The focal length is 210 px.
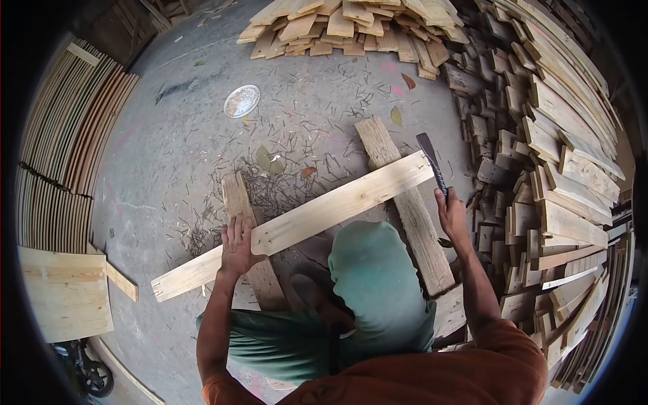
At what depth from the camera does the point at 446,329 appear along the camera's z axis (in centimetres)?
51.3

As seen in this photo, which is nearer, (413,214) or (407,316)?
(407,316)

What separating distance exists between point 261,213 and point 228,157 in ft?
1.01

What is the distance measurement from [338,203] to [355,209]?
52 millimetres

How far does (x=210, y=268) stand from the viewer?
1.915 ft

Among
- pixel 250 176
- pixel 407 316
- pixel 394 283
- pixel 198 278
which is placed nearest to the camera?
pixel 394 283

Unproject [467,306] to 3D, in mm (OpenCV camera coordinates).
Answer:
(306, 234, 356)

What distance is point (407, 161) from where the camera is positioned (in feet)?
2.02

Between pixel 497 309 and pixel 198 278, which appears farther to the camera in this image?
pixel 198 278

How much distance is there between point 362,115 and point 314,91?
249 mm

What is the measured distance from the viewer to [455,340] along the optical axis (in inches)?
20.99

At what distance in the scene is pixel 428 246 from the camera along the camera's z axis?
22.97 inches

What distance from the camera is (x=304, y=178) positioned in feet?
2.43

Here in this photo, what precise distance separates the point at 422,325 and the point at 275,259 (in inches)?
21.17

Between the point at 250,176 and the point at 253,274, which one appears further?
the point at 250,176

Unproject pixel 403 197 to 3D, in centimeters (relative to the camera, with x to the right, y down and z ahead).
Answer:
(21.8, -1.7, 61.6)

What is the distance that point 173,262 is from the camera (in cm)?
71.3

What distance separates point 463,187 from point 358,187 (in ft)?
1.51

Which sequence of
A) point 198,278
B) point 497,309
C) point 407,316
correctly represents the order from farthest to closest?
1. point 198,278
2. point 497,309
3. point 407,316

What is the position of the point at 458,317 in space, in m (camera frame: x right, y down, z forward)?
(0.419, 0.382, 0.521)

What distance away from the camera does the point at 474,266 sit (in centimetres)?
36.2

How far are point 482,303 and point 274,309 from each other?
0.56 m

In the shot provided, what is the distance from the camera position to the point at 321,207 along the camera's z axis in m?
0.59
